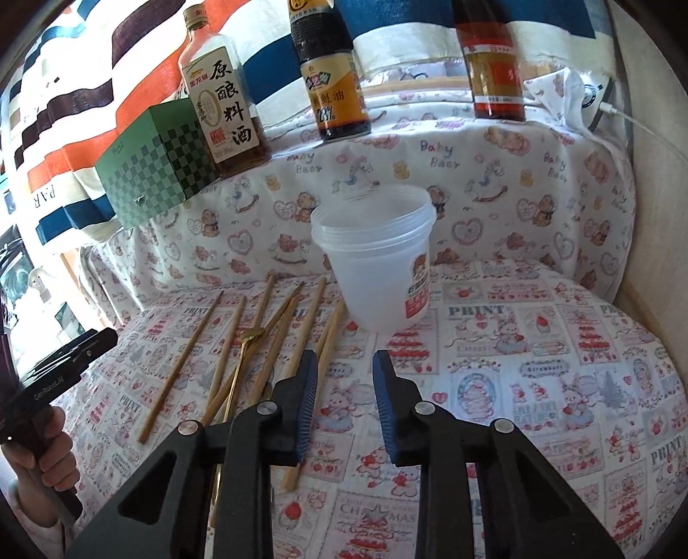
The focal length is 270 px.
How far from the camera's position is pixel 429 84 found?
0.274 m

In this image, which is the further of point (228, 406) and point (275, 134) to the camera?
point (275, 134)

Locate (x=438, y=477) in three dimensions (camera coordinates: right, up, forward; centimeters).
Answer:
(2.2, -4.3, 4.7)

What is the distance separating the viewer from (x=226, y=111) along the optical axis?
223 mm

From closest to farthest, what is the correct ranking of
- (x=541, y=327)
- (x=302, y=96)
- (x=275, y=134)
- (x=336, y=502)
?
(x=336, y=502) < (x=541, y=327) < (x=302, y=96) < (x=275, y=134)

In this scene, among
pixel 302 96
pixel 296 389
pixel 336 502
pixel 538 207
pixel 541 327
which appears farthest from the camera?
pixel 302 96

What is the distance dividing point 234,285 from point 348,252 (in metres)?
0.247

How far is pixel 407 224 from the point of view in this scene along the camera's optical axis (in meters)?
0.165

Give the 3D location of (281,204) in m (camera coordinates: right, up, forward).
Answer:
(-0.070, 0.094, 0.276)

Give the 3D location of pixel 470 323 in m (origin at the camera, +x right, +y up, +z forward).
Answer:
(0.109, -0.029, 0.209)

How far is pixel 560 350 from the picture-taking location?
0.512ft

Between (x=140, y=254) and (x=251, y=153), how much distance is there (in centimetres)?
27.9

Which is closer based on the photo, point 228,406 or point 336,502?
point 336,502

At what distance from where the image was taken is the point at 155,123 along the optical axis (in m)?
0.194

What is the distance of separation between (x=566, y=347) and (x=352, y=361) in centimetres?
18.4

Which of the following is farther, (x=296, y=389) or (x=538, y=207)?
(x=538, y=207)

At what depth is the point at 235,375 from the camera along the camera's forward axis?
20.5 centimetres

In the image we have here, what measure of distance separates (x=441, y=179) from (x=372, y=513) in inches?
10.66

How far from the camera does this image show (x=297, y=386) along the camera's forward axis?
8.8cm

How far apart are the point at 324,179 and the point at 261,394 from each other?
0.208 meters

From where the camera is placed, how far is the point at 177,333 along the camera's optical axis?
0.301m

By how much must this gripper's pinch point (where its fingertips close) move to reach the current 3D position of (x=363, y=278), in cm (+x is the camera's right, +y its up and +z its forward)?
(1.3, 4.5, 6.5)

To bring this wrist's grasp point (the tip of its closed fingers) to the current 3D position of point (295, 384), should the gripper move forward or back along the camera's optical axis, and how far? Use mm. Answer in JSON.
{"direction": "back", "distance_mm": 39}

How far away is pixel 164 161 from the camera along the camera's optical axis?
8.90 inches

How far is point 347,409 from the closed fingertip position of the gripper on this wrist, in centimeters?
6.6

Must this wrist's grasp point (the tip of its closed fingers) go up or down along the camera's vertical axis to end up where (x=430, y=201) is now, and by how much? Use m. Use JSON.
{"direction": "up", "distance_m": 0.101}

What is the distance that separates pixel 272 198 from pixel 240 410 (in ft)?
0.713
